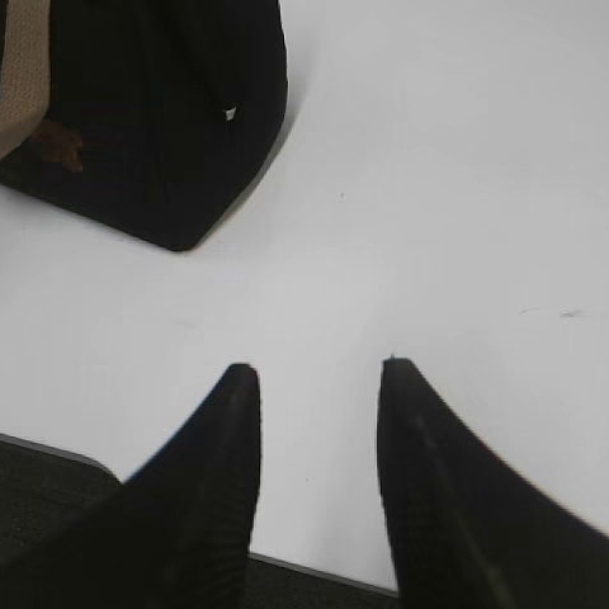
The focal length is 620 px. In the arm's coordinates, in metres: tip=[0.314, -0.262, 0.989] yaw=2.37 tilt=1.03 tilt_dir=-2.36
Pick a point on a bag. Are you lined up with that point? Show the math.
Bag: at (149, 116)
Going straight down, the gripper lands at: (307, 592)
Gap right in the image ~ -0.087 m
Gap up in the image ~ 0.223 m
Image right, in the arm's axes = (cos(yaw), sin(yaw)) = (cos(2.37), sin(2.37)) = (-0.717, 0.697)
Image up, in the arm's axes = (-sin(yaw), cos(yaw)) = (-0.697, -0.717)
Move = gap right * image right + gap up * image up = -0.087 * (-0.717, 0.697) + 0.223 * (-0.697, -0.717) = (-0.093, -0.221) m
New position = tip + move = (0.314, -0.262) + (-0.093, -0.221) = (0.221, -0.483) m
Distance to move = sqrt((-0.093)**2 + (-0.221)**2) = 0.240 m
Lined up (within 0.02 m)? 0.240 >= 0.02, so no
